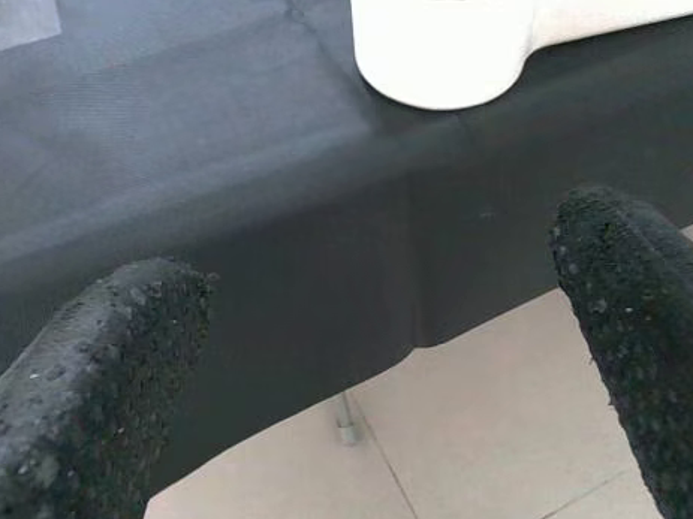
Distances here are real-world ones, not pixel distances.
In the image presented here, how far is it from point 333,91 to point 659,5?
131 mm

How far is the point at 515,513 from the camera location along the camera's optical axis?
2.578 feet

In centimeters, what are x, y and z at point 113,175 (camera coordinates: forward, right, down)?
(21.8, -8.4, -3.0)

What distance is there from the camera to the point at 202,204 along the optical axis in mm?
203

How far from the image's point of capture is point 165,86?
24.8cm

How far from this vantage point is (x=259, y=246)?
0.700 feet

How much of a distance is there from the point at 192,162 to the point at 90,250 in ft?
0.149

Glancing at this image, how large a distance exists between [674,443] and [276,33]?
0.783 feet

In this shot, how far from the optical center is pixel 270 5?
0.281 m

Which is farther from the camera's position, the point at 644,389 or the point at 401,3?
the point at 401,3

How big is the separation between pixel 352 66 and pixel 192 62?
0.071 m

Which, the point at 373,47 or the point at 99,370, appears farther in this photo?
the point at 373,47

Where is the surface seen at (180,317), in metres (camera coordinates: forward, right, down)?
(0.090, -0.024, 0.008)

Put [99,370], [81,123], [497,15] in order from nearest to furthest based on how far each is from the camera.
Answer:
[99,370]
[497,15]
[81,123]

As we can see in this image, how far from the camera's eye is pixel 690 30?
24.0 centimetres

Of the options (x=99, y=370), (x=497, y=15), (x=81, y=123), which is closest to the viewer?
(x=99, y=370)

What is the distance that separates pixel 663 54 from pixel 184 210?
193 mm

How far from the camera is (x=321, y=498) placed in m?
0.793

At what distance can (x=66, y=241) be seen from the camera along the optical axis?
0.666ft

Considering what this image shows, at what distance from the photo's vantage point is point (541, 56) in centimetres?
23.0

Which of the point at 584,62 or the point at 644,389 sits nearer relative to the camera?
the point at 644,389

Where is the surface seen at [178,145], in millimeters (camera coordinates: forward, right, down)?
(223, -62, -42)

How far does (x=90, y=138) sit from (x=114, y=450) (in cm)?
19.1
